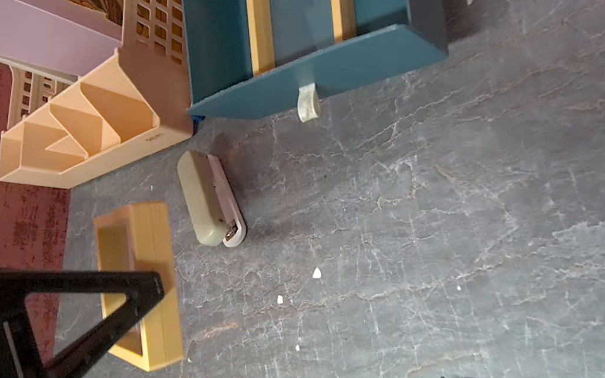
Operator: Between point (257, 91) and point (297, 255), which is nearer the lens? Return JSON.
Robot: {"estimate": "point (257, 91)"}
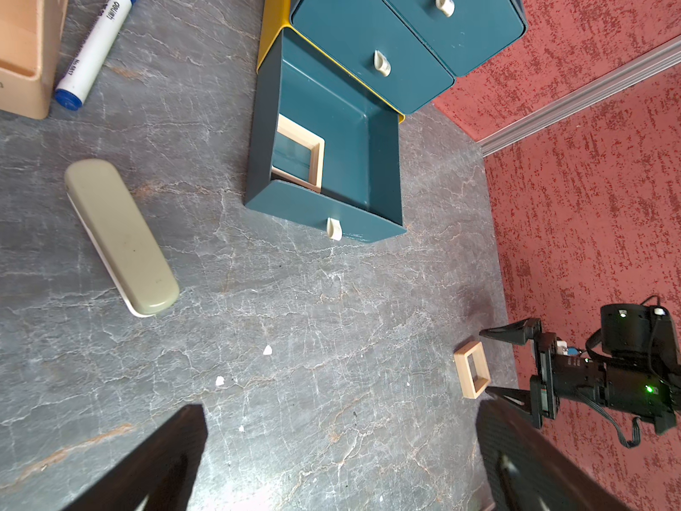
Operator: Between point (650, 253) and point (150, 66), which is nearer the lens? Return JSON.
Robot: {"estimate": "point (150, 66)"}
